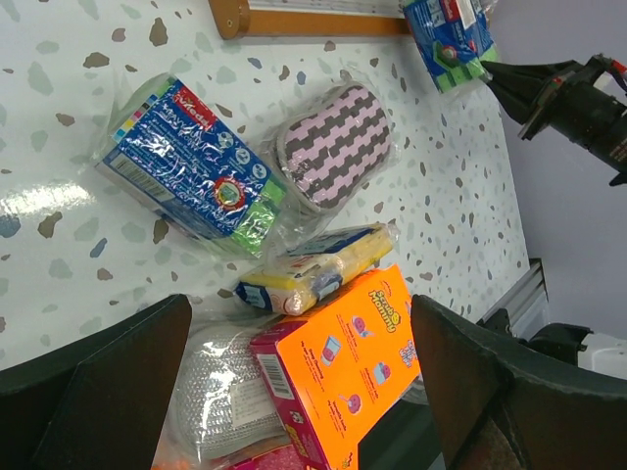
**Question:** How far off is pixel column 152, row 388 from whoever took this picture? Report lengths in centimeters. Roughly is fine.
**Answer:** Around 11 cm.

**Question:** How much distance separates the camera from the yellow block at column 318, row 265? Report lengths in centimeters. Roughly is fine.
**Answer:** About 31 cm from the camera.

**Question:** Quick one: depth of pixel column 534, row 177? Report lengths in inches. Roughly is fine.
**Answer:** Around 29 in.

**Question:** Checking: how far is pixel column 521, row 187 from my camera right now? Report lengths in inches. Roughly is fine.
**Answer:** I'd estimate 30 in.

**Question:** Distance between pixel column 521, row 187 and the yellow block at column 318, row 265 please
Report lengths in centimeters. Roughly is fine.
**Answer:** Roughly 63 cm in a straight line.

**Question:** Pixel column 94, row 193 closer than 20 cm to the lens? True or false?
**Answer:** false

